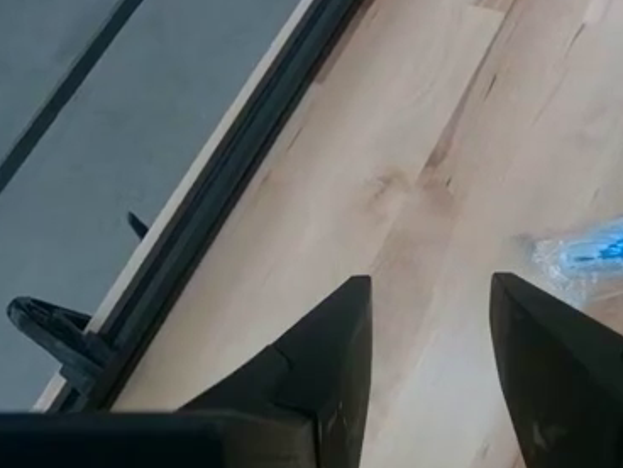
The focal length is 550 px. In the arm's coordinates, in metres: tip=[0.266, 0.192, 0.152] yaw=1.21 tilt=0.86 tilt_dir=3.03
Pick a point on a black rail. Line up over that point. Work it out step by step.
Black rail: pixel (264, 121)
Spot straight below the gripper: (512, 393)
Gap right in the image ≈ -0.130 m
Gap up in the image ≈ 0.160 m
Image right, in the arm's axes = (cos(yaw), sin(yaw)) = (cos(1.21), sin(1.21)) = (0.353, 0.936)
Image up, in the arm's axes = (-sin(yaw), cos(yaw)) = (-0.936, 0.353)
Move = gap right × image right + gap up × image up = -0.130 × (0.353, 0.936) + 0.160 × (-0.936, 0.353) = (-0.196, -0.065) m
Target = tip + move = (0.266, 0.192) + (-0.196, -0.065) = (0.070, 0.127) m
Length of the move = √((-0.196)² + (-0.065)²) = 0.206 m
Lined up already (within 0.02 m)? 0.206 ≥ 0.02, so no
